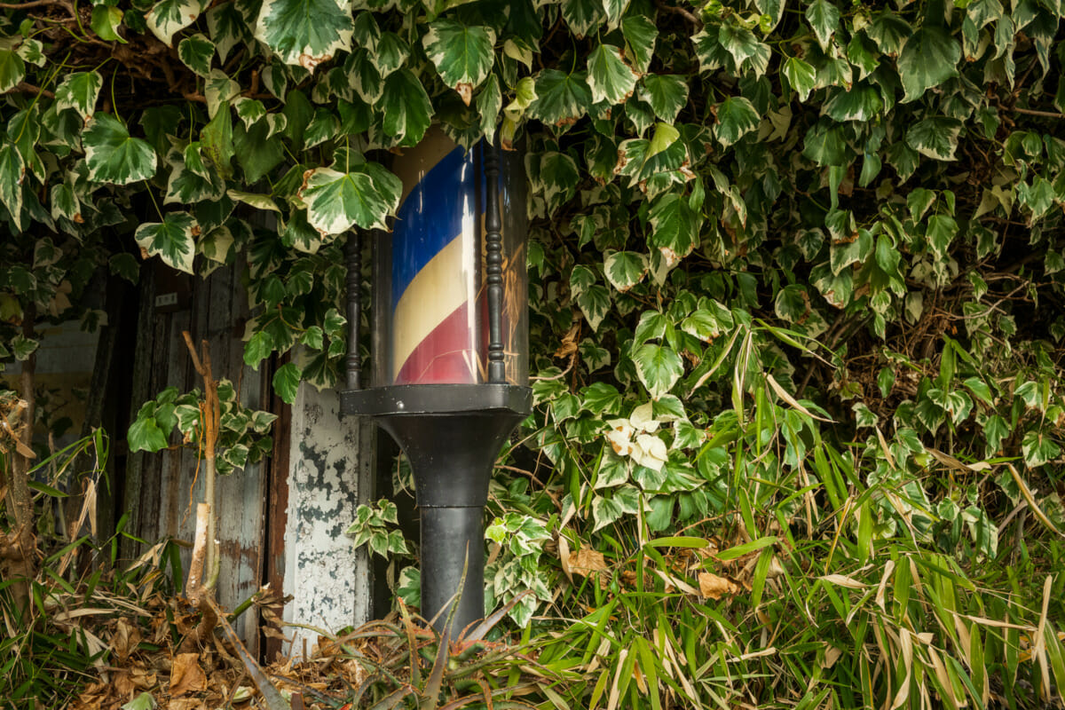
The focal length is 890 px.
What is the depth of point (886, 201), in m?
2.421
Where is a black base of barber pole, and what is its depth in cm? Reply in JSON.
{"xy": [447, 476], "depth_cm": 175.2}
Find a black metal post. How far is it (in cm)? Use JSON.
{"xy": [494, 264], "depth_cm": 169.7}
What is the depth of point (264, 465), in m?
2.254
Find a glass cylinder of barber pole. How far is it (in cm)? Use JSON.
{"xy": [448, 270], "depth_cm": 175.9}
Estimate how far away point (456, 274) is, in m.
1.757
